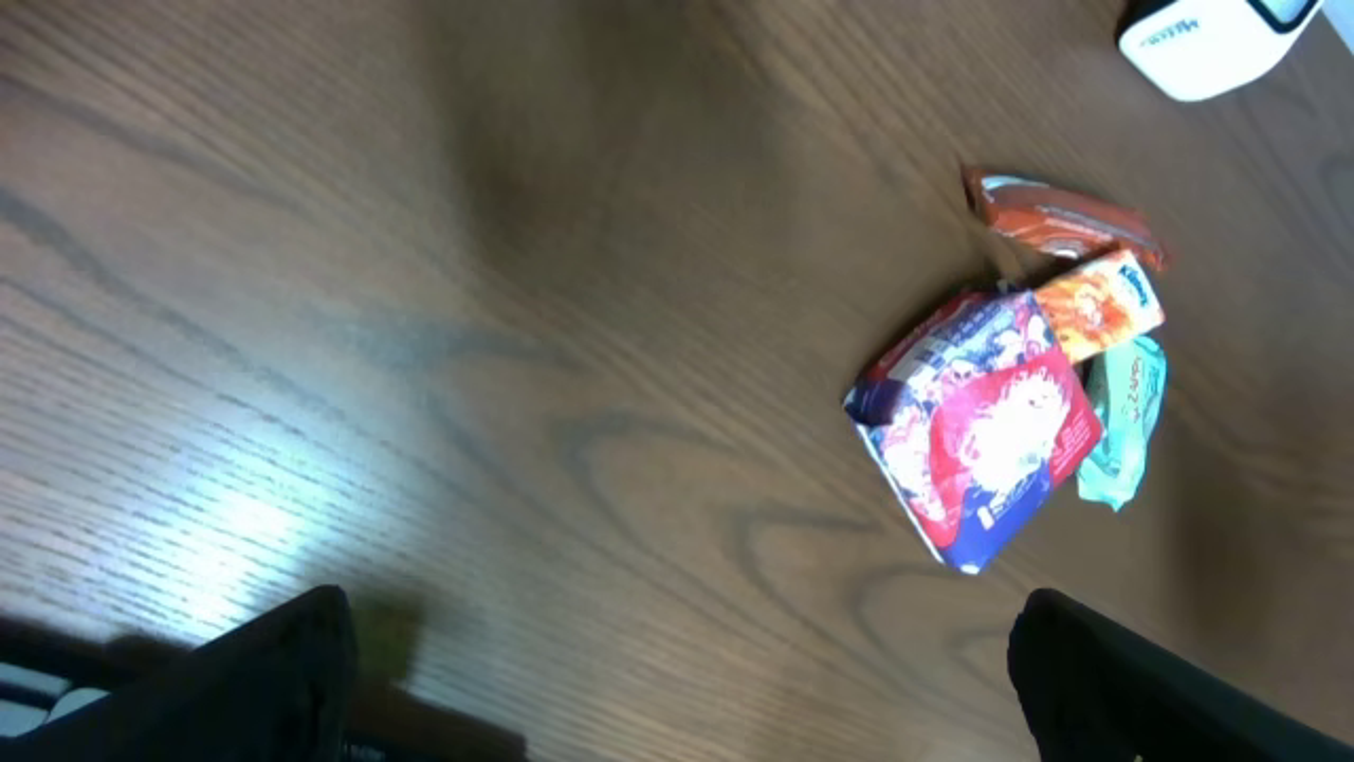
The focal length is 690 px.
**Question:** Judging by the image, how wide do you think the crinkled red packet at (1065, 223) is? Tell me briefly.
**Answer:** About 39 millimetres, judging by the image.

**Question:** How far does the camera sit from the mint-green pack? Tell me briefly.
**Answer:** Roughly 442 millimetres.

